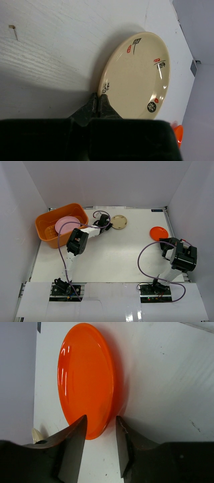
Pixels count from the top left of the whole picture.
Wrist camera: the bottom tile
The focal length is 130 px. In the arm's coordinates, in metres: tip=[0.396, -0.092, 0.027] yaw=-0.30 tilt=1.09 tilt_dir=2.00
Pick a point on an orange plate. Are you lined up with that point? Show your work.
Orange plate: pixel (85, 379)
Going straight down, the gripper lands at: (103, 418)
Offset right in the picture ≈ -0.050 m
Offset up in the picture ≈ 0.045 m
Picture right, in the arm's axes = (cos(yaw), sin(yaw)) = (cos(-0.30), sin(-0.30)) = (0.955, -0.296)
Picture up, in the arm's axes = (-sin(yaw), cos(yaw)) = (0.296, 0.955)
Move = offset right * picture right + offset up * picture up = -0.050 * (0.955, -0.296) + 0.045 * (0.296, 0.955) = (-0.034, 0.058) m
New position = tip + move = (0.396, -0.092) + (-0.034, 0.058) = (0.362, -0.034) m
Distance to move = sqrt((-0.034)^2 + 0.058^2) = 0.067 m
Lined up (within 0.02 m)? 0.067 >= 0.02, so no
